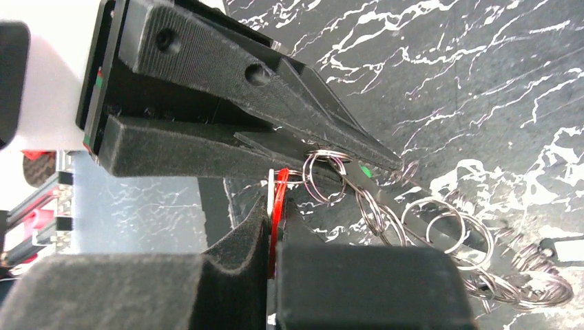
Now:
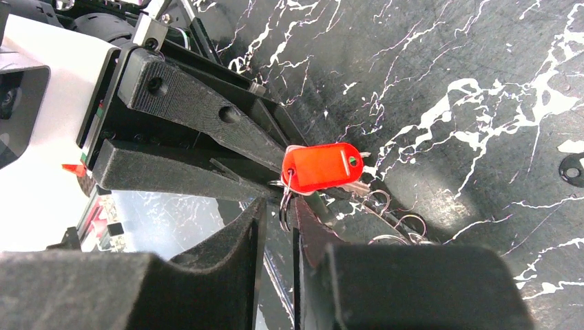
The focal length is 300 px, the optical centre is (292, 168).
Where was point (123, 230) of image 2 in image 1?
[72, 227]
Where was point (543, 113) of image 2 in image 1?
[529, 201]
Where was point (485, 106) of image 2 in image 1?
[485, 185]
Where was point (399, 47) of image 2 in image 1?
[422, 122]
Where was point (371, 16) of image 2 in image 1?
[403, 92]
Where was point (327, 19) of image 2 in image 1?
[364, 83]
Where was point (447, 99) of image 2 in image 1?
[456, 172]
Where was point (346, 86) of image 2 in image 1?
hidden
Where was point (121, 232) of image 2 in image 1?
[69, 228]
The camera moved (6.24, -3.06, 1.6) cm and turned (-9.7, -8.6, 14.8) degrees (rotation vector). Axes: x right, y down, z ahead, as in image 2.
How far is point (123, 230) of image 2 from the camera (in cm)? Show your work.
In image 1: (72, 227)
Lens distortion: small
Without the rotation = (72, 227) rotated by (9.7, 8.6, -14.8) degrees = (153, 216)
Disparity in x = 153 - 123 = 30 px
Pixels from centre = 153 - 292 = -139 px
Depth = (focal length · move right - pixels from centre · move ahead) / disparity = (300 · 6.24 - (-139) · 1.6) / 30 = (1872 - (-222.4)) / 30 = 2094.4 / 30 = 69.8 cm
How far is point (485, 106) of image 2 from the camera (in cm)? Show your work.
In image 1: (485, 185)
Lens distortion: small
Without the rotation = (485, 185) rotated by (9.7, 8.6, -14.8) degrees = (551, 70)
Disparity in x = 551 - 485 = 66 px
Pixels from centre = 551 - 292 = 259 px
Depth = (focal length · move right - pixels from centre · move ahead) / disparity = (300 · 6.24 - 259 · 1.6) / 66 = (1872 - 414.4) / 66 = 1457.6 / 66 = 22.1 cm
